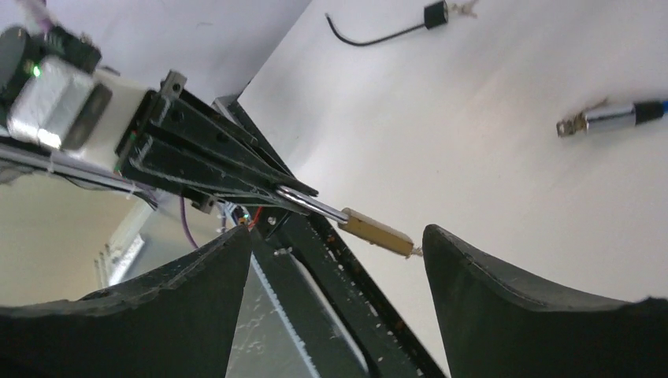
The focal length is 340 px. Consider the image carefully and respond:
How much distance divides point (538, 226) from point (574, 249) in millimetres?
39

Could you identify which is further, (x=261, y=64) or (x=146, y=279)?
(x=261, y=64)

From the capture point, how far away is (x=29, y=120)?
166 millimetres

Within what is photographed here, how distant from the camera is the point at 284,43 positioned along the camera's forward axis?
714 mm

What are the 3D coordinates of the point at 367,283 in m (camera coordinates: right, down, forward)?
(0.041, 0.127, 0.457)

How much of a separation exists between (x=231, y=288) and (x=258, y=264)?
469 mm

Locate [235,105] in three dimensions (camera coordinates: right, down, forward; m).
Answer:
(-0.228, -0.191, 0.765)

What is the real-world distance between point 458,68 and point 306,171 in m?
0.281

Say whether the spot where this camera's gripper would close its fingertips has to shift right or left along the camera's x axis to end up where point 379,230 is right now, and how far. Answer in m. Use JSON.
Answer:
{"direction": "right", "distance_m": 0.030}

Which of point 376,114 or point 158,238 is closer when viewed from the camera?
point 376,114

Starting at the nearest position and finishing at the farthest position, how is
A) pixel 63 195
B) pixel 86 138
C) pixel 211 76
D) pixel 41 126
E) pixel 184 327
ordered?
pixel 184 327 → pixel 41 126 → pixel 86 138 → pixel 211 76 → pixel 63 195

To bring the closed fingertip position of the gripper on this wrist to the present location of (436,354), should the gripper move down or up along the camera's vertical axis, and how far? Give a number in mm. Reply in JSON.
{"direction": "down", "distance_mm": 170}

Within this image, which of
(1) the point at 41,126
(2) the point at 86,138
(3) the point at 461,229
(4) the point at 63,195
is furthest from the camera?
(4) the point at 63,195

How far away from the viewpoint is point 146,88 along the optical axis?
223mm

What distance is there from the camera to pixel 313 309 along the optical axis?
1.593ft

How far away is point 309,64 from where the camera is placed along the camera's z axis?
25.58 inches

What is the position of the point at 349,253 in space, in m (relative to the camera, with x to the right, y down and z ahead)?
(0.018, 0.092, 0.485)

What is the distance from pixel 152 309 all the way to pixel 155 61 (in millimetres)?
754

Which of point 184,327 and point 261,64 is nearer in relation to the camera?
point 184,327

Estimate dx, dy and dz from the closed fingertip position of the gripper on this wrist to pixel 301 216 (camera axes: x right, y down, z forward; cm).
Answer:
(-5.7, 2.5, 40.2)

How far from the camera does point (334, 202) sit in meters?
0.526

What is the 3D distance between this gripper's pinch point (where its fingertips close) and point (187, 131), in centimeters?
13.4

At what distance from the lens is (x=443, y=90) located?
0.471 meters

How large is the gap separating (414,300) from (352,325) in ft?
0.306

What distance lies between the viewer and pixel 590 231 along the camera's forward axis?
334 mm

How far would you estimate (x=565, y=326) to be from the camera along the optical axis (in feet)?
0.177

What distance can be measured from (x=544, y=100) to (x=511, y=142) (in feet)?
0.199
